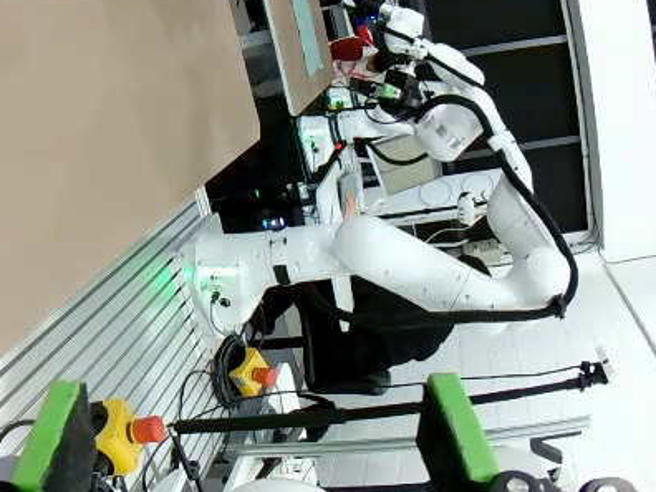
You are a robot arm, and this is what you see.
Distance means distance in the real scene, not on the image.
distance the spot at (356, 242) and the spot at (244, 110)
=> Around 0.37 m
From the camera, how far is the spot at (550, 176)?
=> Around 4.26 m
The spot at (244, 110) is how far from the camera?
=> Around 1.18 m
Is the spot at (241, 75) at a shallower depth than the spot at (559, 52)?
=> Yes
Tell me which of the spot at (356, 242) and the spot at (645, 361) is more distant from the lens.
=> The spot at (645, 361)
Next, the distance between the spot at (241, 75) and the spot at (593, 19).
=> Around 3.26 m
